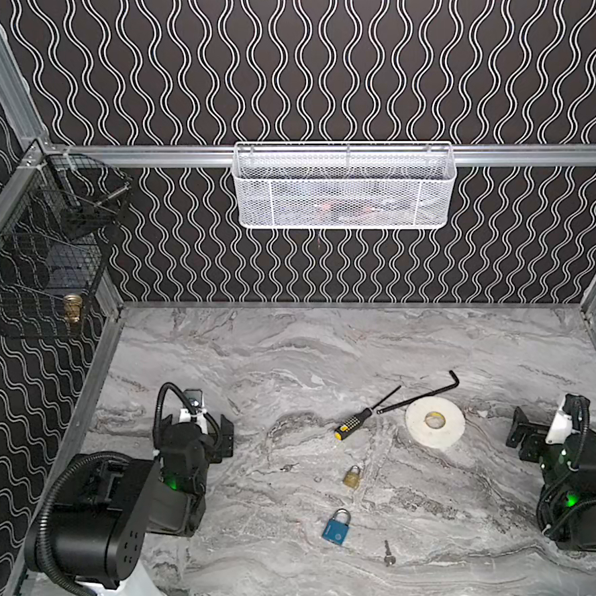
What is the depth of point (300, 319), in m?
1.19
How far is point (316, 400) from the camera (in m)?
1.06
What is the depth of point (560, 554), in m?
0.86
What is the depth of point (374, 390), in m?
1.07
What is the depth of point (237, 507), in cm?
91.2
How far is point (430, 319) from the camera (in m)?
1.21
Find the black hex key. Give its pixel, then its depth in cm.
(452, 374), 109.6 cm
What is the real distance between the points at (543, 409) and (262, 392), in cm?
58.9
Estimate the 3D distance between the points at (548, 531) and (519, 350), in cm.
51.9
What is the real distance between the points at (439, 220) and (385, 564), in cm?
61.9
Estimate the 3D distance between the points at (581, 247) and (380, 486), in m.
0.71
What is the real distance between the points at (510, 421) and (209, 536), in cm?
62.6
